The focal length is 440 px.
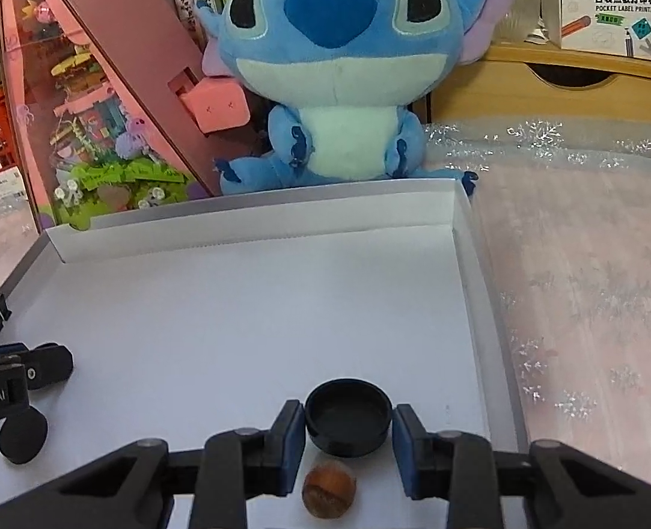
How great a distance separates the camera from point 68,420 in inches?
7.70

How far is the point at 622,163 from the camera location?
0.293 m

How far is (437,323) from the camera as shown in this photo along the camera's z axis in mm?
210

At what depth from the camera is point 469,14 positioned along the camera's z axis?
0.840 ft

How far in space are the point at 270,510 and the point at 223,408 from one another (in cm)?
5.5

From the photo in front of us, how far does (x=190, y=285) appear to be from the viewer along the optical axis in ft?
0.851

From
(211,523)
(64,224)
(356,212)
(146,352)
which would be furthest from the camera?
(64,224)

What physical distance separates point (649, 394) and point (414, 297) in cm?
12.8

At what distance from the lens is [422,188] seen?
0.829 ft

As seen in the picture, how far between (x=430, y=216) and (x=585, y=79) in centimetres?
19.1

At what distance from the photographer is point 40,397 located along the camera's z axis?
8.26 inches

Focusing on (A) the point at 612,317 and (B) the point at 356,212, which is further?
(B) the point at 356,212

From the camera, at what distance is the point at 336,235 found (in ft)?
0.887

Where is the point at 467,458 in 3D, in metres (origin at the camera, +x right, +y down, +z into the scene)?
(0.027, 0.037, 0.077)

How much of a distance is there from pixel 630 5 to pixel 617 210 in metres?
0.175

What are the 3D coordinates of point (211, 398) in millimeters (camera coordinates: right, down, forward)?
(-53, 61, 196)

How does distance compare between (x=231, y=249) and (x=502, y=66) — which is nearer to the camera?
(x=231, y=249)

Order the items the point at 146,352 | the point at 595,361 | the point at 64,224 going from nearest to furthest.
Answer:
the point at 595,361 < the point at 146,352 < the point at 64,224

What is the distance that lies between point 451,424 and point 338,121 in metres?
0.176

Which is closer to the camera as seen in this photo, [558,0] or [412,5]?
[412,5]

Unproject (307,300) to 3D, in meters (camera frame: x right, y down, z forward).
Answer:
(-0.009, 0.019, 0.234)

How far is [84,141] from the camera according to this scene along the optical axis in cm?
29.5

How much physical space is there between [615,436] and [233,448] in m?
0.158
